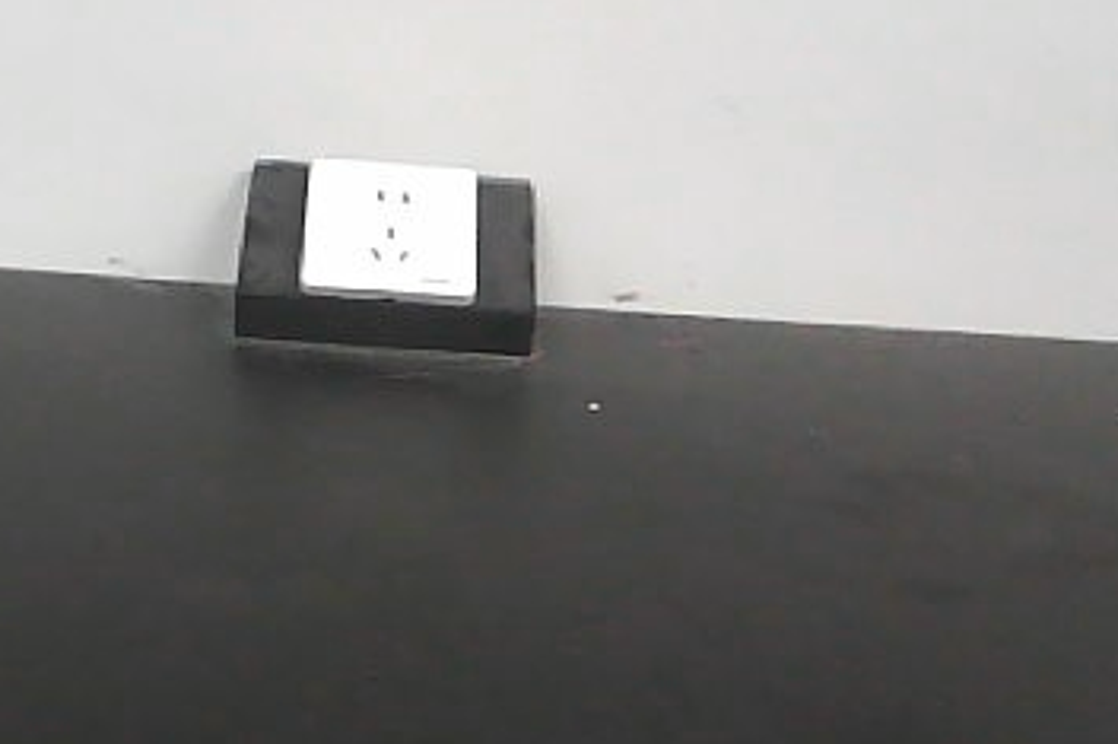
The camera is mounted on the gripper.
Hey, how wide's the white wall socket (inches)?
3.4
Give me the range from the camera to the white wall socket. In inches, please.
31.0
